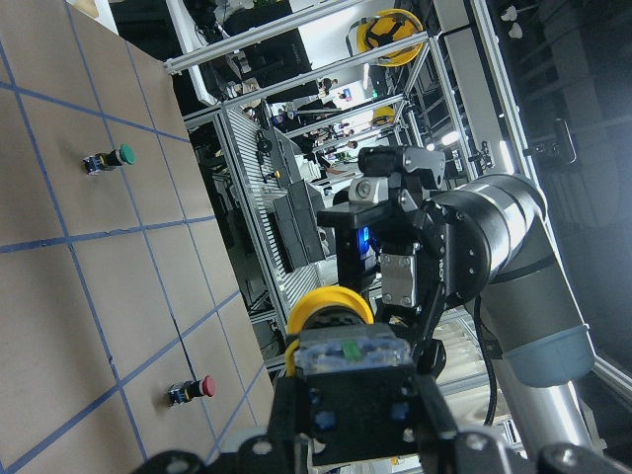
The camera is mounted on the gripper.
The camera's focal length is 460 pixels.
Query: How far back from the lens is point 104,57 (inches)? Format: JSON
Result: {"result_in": 39.8}
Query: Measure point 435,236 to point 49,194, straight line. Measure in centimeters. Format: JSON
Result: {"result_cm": 64.7}
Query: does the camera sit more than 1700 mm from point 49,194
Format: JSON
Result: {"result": false}
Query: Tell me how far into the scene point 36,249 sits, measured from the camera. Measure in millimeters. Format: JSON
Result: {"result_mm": 631}
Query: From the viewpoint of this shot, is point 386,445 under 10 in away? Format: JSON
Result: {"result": true}
